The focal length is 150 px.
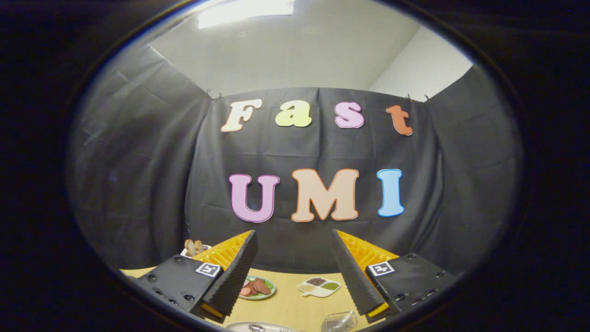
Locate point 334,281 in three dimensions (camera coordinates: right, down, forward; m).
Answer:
(0.176, 0.611, 0.533)

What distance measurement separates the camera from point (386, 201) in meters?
0.723

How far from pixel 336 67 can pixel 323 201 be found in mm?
2654

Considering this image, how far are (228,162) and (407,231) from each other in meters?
1.207

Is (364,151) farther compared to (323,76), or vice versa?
(323,76)

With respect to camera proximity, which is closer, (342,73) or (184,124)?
(184,124)

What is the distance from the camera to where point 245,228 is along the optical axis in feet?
2.559

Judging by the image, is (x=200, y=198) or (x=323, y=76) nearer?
(x=200, y=198)

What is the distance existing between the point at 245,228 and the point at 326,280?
0.547 m

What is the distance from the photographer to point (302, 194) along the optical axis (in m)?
0.809

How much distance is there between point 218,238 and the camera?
75.8 centimetres

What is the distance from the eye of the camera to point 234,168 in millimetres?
897

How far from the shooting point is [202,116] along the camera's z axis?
1039mm

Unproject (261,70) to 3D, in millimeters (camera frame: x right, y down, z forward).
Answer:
(-659, -2056, 2041)

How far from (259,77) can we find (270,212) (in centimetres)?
270.4

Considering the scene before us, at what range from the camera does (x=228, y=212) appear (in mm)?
811

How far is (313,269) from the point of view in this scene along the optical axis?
0.683 metres
